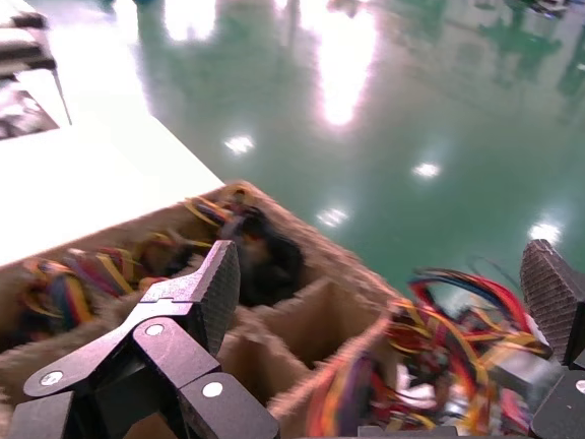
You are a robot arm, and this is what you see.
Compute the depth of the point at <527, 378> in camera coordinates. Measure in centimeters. 34.8 centimeters.
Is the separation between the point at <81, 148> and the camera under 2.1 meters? Yes.
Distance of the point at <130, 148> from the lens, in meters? Its depth is about 1.050 meters.
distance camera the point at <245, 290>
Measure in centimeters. The camera is 42.1 centimeters from the point at <245, 290>.
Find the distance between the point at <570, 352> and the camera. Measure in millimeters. Somewhere near 109 millimeters.
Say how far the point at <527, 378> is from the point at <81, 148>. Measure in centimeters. Straight line: 100.1 centimeters.
